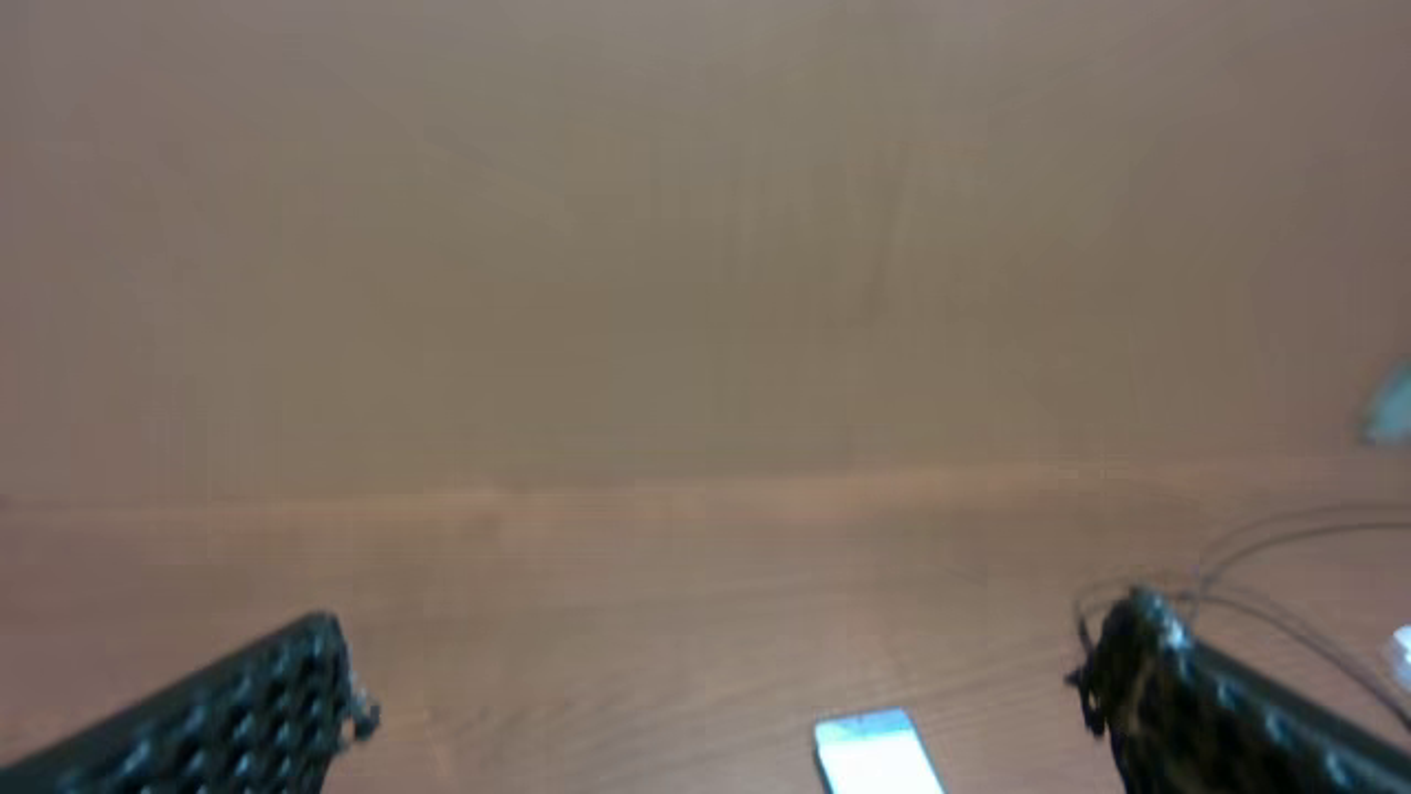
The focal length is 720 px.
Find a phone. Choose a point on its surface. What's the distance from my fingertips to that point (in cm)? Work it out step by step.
Where the fingertips would meet: pixel (700, 652), depth ≈ 9.5 cm
Phone: pixel (874, 762), depth ≈ 48.8 cm
Forward = object depth − fingertip depth = 48.8 − 9.5 = 39.3 cm
Right of the fingertips ≈ 11.5 cm
Down from the fingertips ≈ 21.5 cm
Straight-line distance = √(forward² + right² + down²) = √(39.3² + 11.5² + 21.5²) = 46.2 cm
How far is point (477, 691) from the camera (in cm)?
52.3
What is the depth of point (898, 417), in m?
0.778
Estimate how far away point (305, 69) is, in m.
0.516
